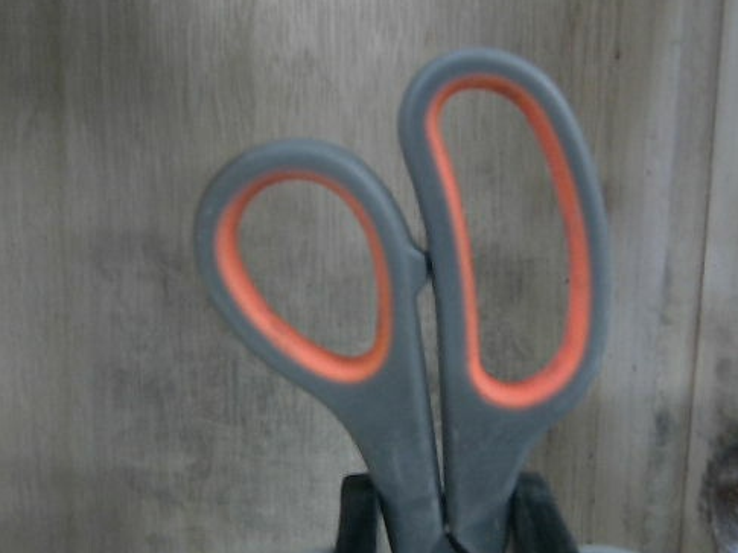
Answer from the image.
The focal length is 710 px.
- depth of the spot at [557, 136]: 0.139 m.
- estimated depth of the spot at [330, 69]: 0.193 m.
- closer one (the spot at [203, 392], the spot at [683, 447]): The spot at [683, 447].
